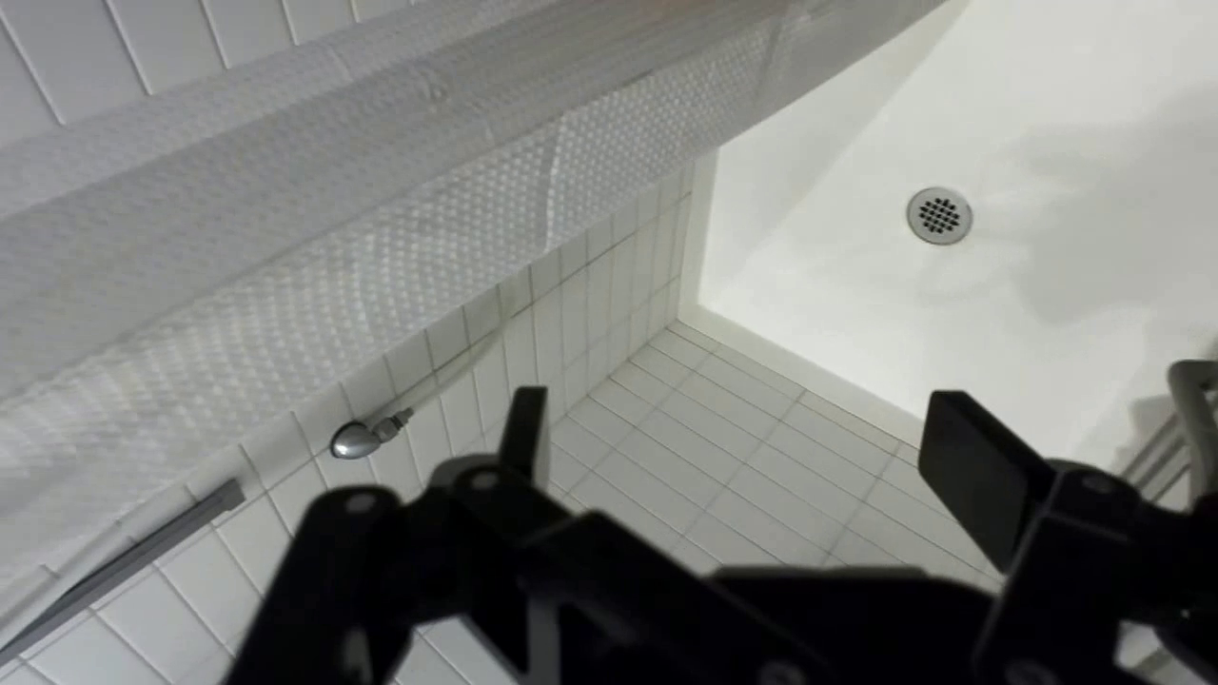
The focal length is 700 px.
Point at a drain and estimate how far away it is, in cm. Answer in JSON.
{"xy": [936, 212], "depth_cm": 128.9}
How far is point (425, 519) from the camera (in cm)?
11.2
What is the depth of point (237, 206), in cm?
36.5
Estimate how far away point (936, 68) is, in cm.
115.7
